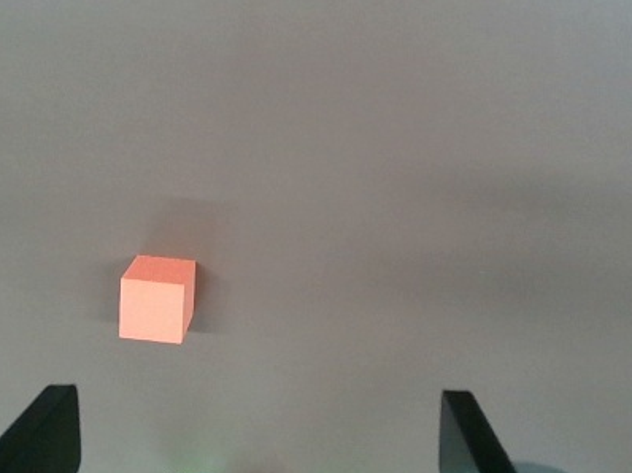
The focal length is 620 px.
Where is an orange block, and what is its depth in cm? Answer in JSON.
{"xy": [159, 284], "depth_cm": 57.2}
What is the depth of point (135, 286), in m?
0.572
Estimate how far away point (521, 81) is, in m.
0.579
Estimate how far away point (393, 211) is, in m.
0.615
